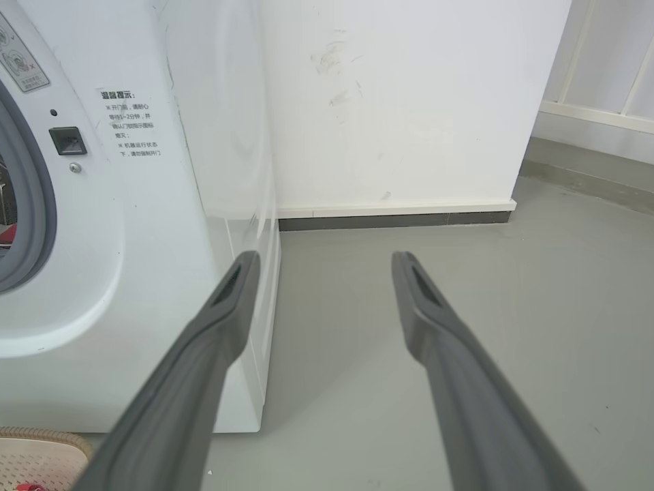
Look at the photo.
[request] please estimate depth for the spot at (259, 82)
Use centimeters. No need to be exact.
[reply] Approx. 62 centimetres.
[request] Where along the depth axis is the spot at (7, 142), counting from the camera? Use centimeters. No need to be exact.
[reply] Approx. 25 centimetres.
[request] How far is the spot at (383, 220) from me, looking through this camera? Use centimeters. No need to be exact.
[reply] Approx. 101 centimetres.
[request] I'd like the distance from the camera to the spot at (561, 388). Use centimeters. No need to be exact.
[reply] Approx. 60 centimetres.
